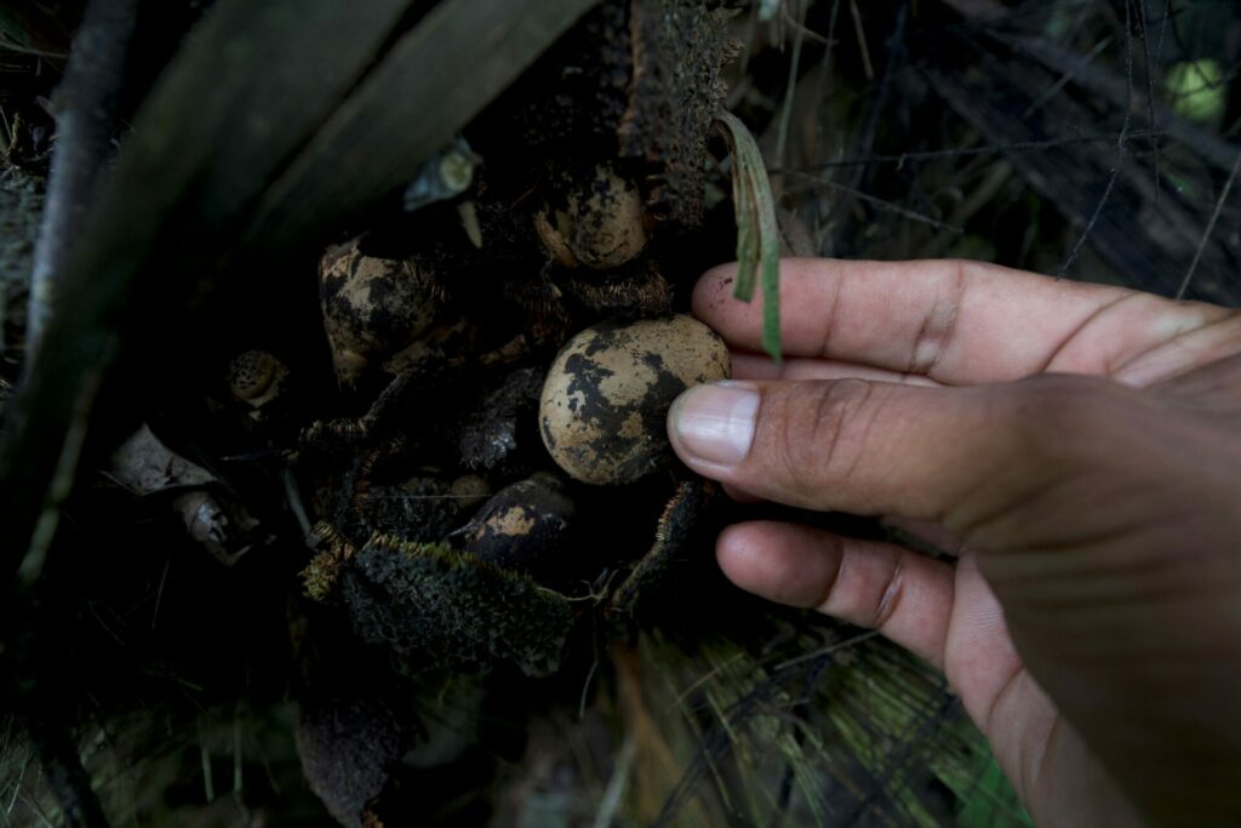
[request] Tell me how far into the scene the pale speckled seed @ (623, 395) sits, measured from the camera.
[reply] 7.1 inches
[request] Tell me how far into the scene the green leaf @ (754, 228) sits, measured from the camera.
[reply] 6.3 inches
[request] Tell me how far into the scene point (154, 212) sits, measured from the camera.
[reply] 4.8 inches
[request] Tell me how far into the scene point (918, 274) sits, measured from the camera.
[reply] 8.5 inches
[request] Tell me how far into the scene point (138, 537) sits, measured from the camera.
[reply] 7.5 inches
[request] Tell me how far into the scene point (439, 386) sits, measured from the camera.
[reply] 7.8 inches
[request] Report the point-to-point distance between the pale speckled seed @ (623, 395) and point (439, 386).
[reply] 1.8 inches
